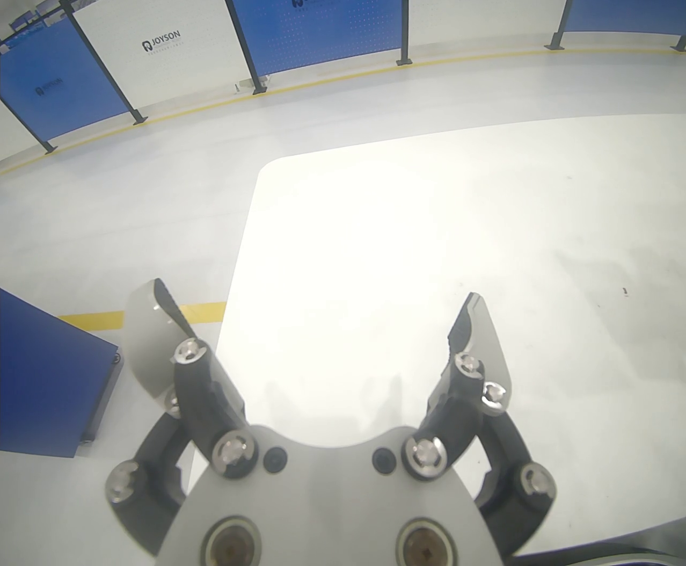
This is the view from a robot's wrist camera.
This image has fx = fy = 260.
Input: Could you check if pixel (292, 158) is closer to the camera than 0.3 metres? Return a boolean.
Output: false
Input: Determine whether pixel (180, 93) is located at a distance greater than 2 metres from the camera. Return a boolean.
Output: true
Input: pixel (443, 31) further from lens than pixel (106, 126)
Return a boolean.
Output: false
